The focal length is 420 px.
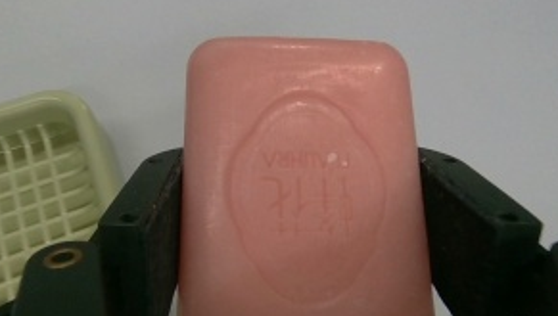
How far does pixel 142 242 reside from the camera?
0.217ft

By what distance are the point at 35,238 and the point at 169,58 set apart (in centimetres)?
12.0

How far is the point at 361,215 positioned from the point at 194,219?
3.3 centimetres

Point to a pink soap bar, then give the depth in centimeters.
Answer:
(307, 213), 8.2 centimeters

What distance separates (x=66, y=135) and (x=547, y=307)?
0.629 feet

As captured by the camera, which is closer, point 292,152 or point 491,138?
point 292,152

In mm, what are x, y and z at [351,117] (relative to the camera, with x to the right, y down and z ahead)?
(15, -8, 87)

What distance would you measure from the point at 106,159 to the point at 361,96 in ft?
0.41

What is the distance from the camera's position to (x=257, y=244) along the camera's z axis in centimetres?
8.0

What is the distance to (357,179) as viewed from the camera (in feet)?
0.28

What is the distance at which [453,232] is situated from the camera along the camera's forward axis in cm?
8.1

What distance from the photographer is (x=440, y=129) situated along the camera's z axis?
232 millimetres

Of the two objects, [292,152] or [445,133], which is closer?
[292,152]

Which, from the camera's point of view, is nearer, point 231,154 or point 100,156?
point 231,154

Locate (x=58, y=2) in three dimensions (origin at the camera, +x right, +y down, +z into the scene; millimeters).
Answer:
(-135, -95, 245)

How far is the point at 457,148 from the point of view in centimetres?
22.8

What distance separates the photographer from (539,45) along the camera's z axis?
0.873 ft

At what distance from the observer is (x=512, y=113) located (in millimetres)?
241
